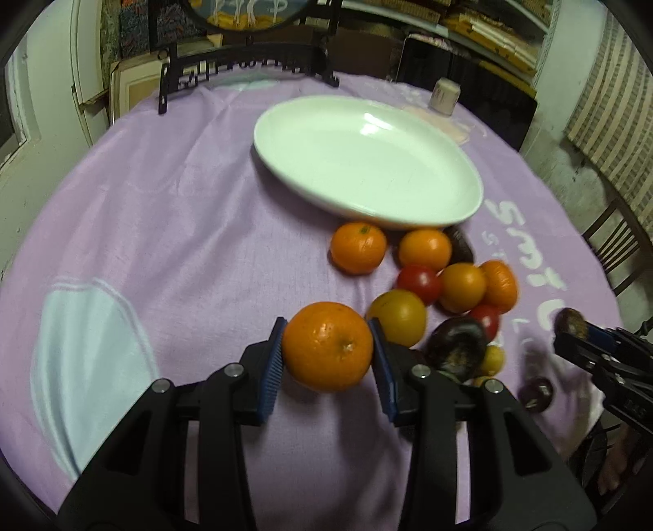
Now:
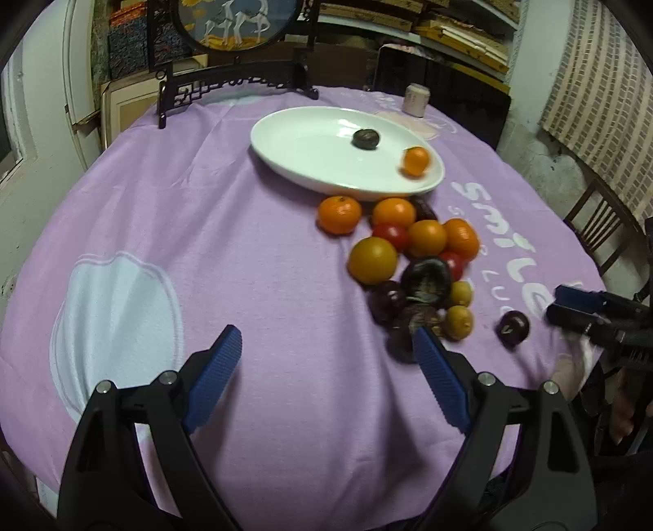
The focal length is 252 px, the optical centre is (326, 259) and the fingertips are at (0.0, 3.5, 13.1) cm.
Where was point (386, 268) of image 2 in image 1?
[413, 333]
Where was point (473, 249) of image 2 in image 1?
[511, 302]
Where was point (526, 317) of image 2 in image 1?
[551, 384]
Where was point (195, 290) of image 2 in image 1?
[174, 346]
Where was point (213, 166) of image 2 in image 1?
[209, 166]
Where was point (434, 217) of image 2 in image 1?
[471, 255]
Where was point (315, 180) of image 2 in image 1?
[331, 200]
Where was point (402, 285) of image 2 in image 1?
[428, 355]
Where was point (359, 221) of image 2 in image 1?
[382, 258]
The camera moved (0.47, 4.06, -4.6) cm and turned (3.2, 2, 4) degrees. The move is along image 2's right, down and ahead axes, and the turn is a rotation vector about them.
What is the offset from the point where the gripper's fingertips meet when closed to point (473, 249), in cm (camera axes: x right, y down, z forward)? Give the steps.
Same point in image 1: (511, 302)
Lens distortion: too large to triangulate
Estimated depth ≈ 20.6 cm
Right of the camera ≈ 13.7 cm
Down from the camera ≈ -0.9 cm
Offset = (right, down, depth) - fingertips = (13.7, -0.9, 20.6) - (0.0, 3.5, 13.1) = (13.7, -4.4, 7.5) cm
Between the fingers? no
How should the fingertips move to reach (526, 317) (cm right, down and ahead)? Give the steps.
Same point in image 1: (551, 384)
Lens distortion: too large to triangulate
Estimated depth ≈ 15.7 cm
Right of the camera ≈ 16.8 cm
Down from the camera ≈ 4.9 cm
Offset = (right, down, depth) - fingertips = (16.8, 4.9, 15.7) - (0.0, 3.5, 13.1) = (16.8, 1.4, 2.6) cm
Between the fingers? no
